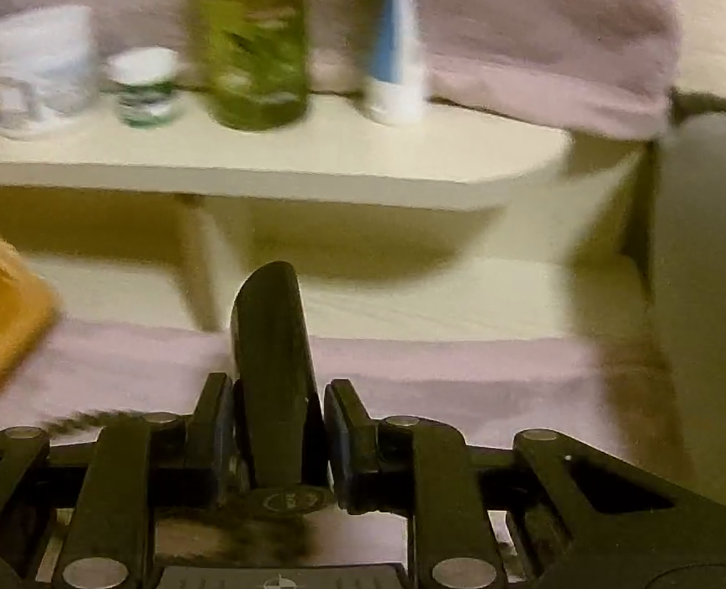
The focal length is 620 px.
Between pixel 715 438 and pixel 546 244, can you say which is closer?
pixel 715 438

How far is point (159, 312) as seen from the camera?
0.336 metres

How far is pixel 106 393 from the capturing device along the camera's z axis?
0.918 feet

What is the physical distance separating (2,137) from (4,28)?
0.060 meters

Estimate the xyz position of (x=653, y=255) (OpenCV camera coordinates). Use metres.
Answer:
(0.154, -0.017, 0.307)

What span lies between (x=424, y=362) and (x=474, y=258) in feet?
0.335

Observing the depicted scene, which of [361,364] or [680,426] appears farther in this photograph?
[361,364]

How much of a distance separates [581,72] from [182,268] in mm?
252

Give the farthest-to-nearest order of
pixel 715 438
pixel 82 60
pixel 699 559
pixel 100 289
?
pixel 100 289 → pixel 82 60 → pixel 715 438 → pixel 699 559

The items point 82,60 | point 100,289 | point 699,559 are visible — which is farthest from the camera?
point 100,289

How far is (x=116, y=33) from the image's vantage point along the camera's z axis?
30.3cm

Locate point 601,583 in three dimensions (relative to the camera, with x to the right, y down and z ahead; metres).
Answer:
(0.025, 0.030, 0.057)

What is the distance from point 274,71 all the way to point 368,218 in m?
0.128

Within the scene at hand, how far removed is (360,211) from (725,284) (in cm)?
21.5

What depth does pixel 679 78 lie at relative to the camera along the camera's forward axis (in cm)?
30.9

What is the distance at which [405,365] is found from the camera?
303 mm

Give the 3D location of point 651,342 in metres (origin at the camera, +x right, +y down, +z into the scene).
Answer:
(0.155, 0.028, 0.312)

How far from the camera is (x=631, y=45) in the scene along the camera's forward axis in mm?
279

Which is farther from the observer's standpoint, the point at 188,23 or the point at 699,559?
the point at 188,23

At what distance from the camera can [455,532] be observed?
68mm

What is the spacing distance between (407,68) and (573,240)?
161 mm

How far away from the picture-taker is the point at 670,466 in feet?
0.821

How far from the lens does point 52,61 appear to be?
0.876 feet
